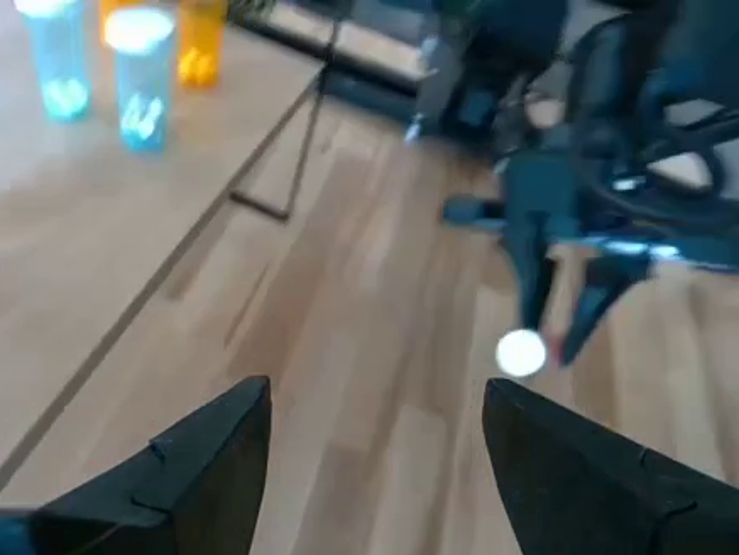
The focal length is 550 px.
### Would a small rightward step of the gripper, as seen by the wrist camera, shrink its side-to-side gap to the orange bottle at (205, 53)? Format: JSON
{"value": "no"}

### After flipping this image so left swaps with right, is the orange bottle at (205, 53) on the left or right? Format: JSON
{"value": "right"}

